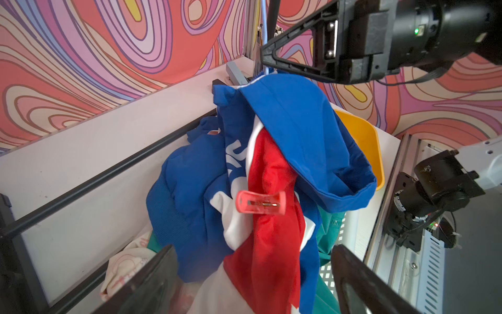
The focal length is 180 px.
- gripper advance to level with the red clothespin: 3.8 centimeters
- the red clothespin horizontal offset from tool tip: right: 0.6 centimeters
